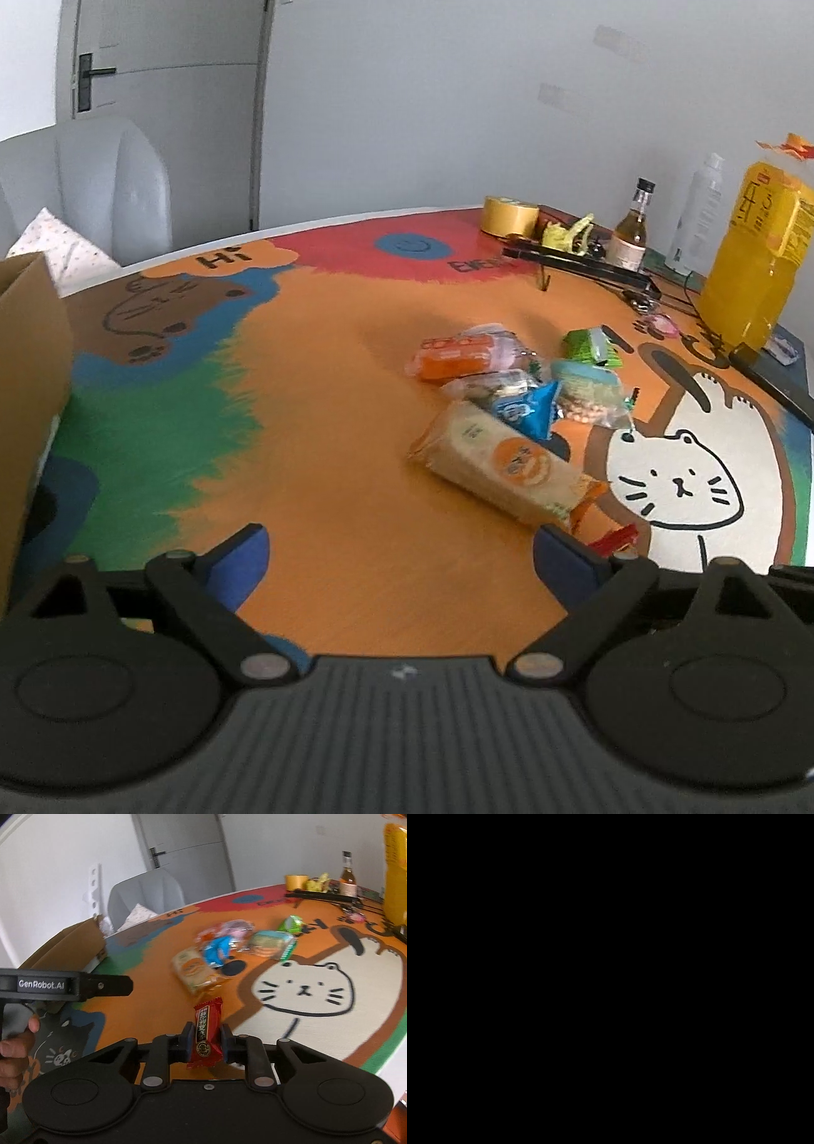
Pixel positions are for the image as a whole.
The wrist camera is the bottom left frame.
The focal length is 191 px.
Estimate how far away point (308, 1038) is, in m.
0.146
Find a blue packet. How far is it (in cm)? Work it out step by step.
Location: (219, 950)
Edge pixels: (215, 938), (221, 966)
Size in pixels = sqrt((221 - 215)^2 + (966 - 938)^2) = 29 px
True size ≈ 3.7 cm
Distance = focal length * true size / size in pixels = 191 * 3.7 / 29 = 24.4 cm
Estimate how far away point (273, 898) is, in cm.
47.5
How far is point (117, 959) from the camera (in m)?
0.371
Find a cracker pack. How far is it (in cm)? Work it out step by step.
Location: (194, 970)
Edge pixels: (183, 983), (205, 963)
Size in pixels = sqrt((205 - 183)^2 + (983 - 963)^2) = 30 px
True size ≈ 3.4 cm
Distance = focal length * true size / size in pixels = 191 * 3.4 / 30 = 21.6 cm
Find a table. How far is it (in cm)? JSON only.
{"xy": [158, 1017], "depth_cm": 20.8}
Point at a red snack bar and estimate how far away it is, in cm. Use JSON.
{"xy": [207, 1031], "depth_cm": 12.2}
